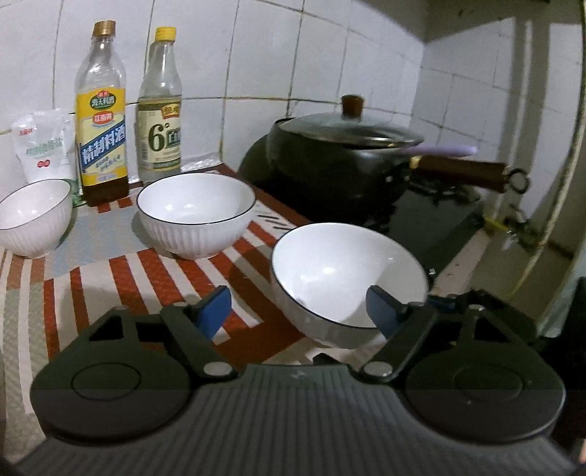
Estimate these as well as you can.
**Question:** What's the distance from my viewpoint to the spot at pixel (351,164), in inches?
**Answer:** 14.1 in

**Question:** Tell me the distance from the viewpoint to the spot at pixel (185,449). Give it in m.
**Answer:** 0.034 m

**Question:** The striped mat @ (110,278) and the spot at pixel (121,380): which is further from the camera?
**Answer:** the striped mat @ (110,278)

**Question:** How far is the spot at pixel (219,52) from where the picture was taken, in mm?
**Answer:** 394 mm

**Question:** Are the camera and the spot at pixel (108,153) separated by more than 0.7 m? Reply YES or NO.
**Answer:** NO

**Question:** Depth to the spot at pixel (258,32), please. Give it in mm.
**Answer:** 415 mm

